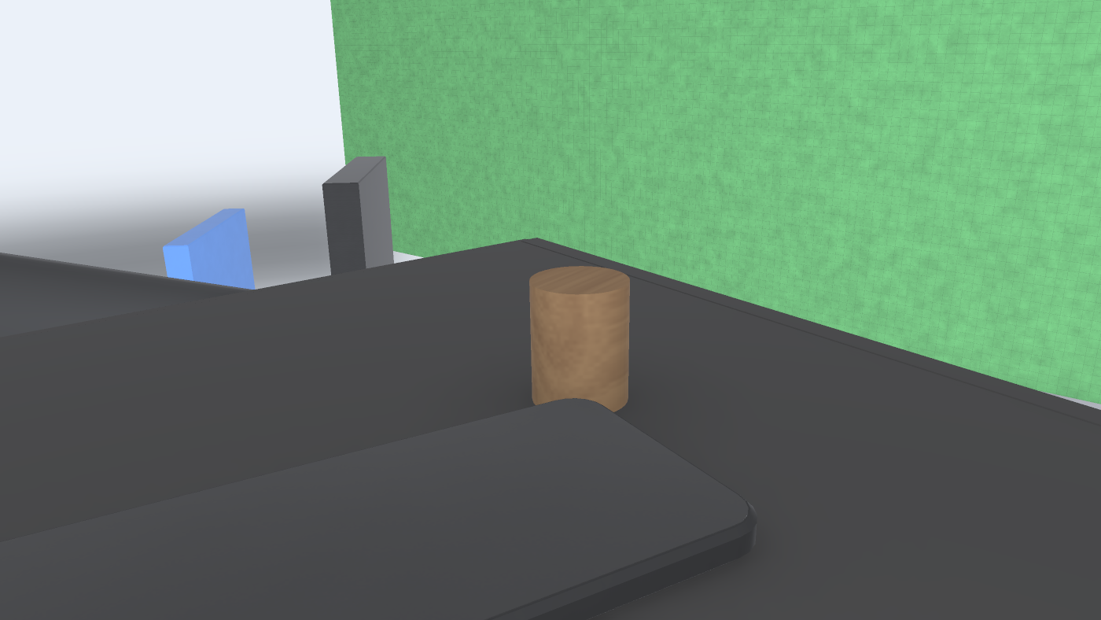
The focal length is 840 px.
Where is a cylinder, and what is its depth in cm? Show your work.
Position in the image: (579, 335)
Edges: (579, 266), (579, 397)
Span in the image = 397 - 266 = 131 px
Physical span: about 3.9 cm
Distance = focal length * physical span / span in the image = 840 * 3.9 / 131 = 25.0 cm
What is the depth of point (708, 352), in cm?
28.7
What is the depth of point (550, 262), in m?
0.401
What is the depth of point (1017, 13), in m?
3.232
